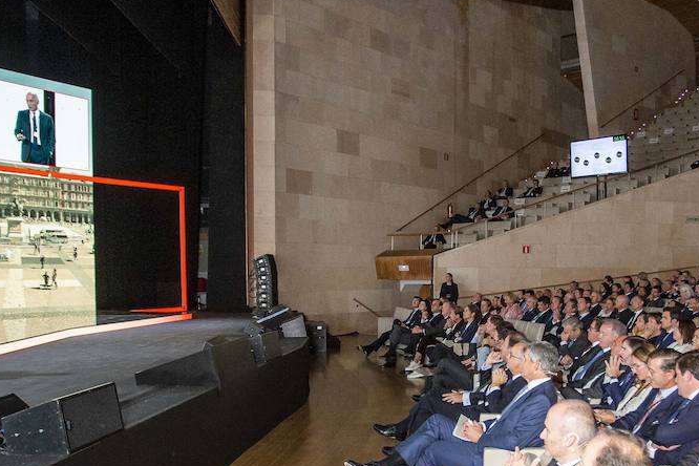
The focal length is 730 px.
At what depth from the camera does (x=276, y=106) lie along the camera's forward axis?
41.4ft

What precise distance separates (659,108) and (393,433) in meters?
14.1

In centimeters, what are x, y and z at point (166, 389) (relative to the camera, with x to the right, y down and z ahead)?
(-108, 96, 456)

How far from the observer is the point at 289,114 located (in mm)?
12849

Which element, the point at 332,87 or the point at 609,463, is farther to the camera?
the point at 332,87

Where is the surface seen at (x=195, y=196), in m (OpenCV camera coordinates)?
(-2.33, -0.53, 12.05)

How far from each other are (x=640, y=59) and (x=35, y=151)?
43.0ft

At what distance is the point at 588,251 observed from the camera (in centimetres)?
1263

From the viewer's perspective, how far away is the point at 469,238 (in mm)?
13123

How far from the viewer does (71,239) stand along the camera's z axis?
354 inches

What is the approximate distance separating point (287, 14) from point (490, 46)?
201 inches

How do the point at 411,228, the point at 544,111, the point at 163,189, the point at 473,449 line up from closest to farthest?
the point at 473,449 → the point at 163,189 → the point at 411,228 → the point at 544,111

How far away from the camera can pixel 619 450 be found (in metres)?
1.78

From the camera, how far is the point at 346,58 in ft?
44.8

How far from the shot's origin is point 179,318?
10.1 m

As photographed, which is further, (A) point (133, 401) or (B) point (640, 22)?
(B) point (640, 22)

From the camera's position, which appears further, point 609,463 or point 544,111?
point 544,111

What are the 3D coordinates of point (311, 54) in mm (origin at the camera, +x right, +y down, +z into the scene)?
(-582, -3040, 13222)

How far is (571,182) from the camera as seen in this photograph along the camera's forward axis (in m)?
14.3

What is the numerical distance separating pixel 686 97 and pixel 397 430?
15.5 m

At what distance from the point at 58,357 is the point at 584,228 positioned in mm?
9353

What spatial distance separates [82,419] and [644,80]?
1609 cm

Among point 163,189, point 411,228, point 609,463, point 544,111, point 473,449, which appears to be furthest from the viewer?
point 544,111
